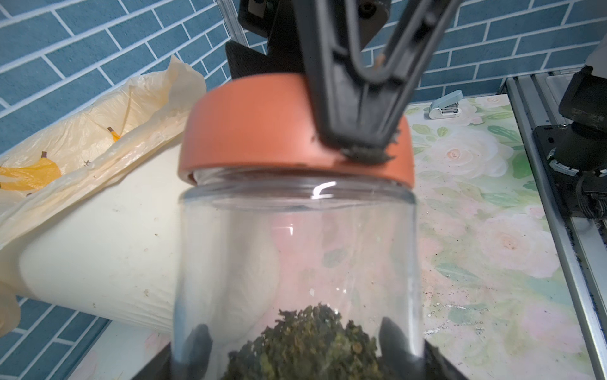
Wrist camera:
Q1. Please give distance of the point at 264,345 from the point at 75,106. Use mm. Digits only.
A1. 560

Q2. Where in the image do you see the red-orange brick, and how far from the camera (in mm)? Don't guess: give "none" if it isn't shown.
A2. none

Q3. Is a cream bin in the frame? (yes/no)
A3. yes

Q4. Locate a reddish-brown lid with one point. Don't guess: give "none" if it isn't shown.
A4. 263,132

